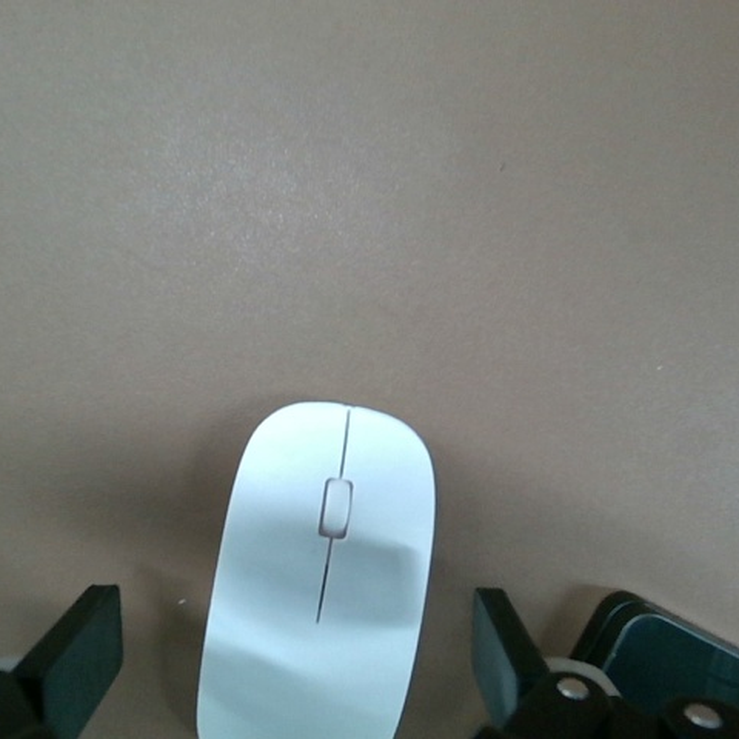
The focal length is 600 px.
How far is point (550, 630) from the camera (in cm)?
19.0
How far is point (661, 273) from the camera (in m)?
0.18
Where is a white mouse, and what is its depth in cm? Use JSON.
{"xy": [319, 593], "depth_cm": 16.7}
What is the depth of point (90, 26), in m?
0.17
